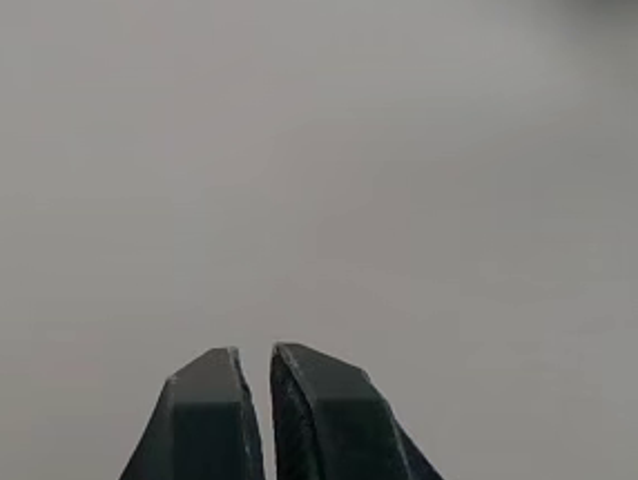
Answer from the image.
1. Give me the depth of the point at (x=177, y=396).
About 3.2 inches.
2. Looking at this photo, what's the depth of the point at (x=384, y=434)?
It's roughly 3.0 inches from the lens.
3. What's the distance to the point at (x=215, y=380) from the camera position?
That's 3.3 inches.
